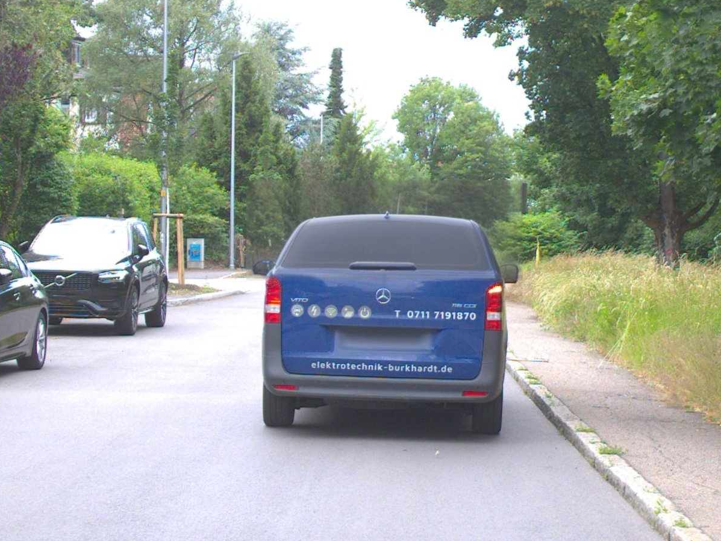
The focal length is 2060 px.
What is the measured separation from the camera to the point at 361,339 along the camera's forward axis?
1463 centimetres

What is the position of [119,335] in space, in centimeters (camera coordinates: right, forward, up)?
(-351, 3010, -94)

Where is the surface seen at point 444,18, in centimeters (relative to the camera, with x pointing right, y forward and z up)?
(240, 5868, 711)

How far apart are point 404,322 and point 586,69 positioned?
1635 inches

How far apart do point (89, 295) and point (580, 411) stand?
522 inches

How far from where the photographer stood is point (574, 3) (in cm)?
5076

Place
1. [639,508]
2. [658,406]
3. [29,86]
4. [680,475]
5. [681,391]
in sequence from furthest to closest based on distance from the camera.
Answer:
[29,86] > [681,391] > [658,406] > [680,475] > [639,508]

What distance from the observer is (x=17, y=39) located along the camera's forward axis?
149 ft

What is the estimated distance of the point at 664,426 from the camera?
16625 millimetres

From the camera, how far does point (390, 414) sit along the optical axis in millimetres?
14889

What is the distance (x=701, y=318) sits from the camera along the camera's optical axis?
2124cm

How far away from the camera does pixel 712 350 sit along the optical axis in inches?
735

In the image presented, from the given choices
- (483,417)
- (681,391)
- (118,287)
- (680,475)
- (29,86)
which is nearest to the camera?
(680,475)

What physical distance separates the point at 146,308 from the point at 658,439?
51.6 feet

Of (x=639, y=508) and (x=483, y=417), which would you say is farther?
(x=483, y=417)

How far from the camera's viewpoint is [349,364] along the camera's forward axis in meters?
14.8

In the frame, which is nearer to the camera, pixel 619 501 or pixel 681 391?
pixel 619 501

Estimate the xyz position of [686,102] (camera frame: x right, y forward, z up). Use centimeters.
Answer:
(293, 1851, 150)

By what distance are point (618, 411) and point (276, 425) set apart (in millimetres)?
3513

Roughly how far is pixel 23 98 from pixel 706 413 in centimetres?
2991

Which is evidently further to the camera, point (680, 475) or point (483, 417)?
point (483, 417)

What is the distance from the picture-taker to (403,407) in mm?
14777

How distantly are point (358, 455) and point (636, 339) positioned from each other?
11544mm
